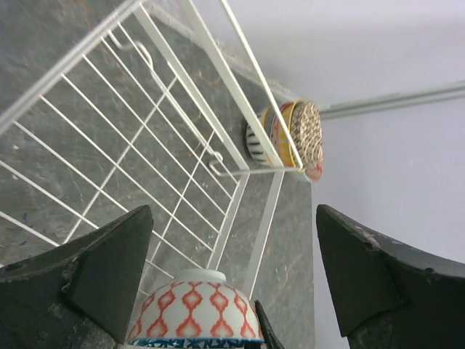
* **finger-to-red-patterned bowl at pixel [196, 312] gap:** 100 millimeters
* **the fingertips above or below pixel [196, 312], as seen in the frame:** above
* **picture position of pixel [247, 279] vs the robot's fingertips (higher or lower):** lower
